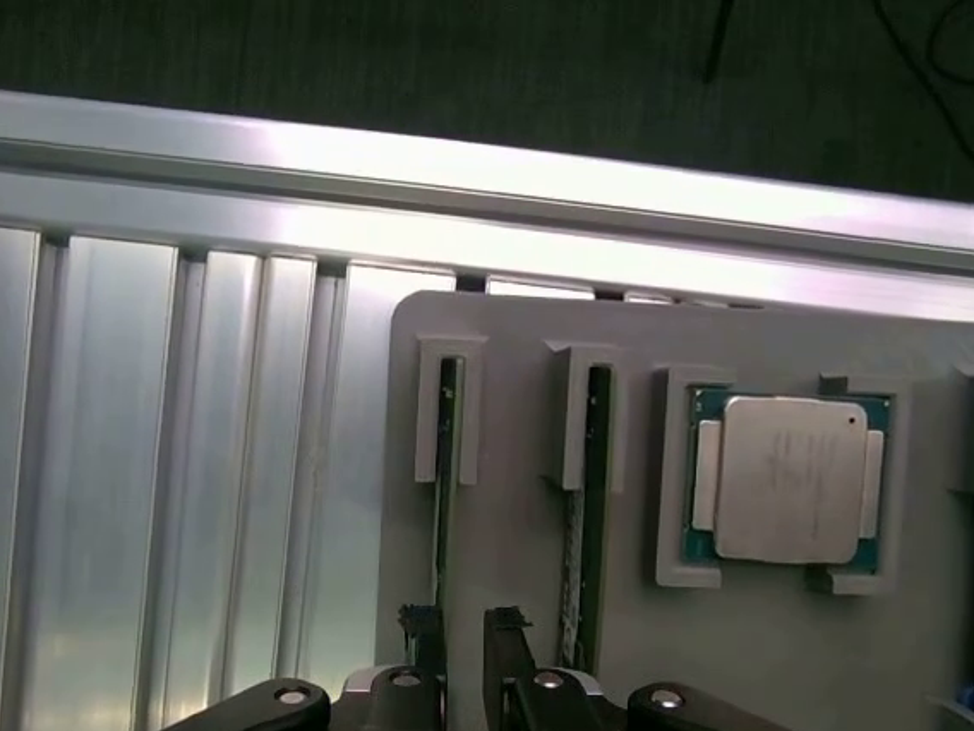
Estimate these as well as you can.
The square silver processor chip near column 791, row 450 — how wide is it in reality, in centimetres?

Looks like 3.7cm.

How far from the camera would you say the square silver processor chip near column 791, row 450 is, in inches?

The depth is 6.8in.

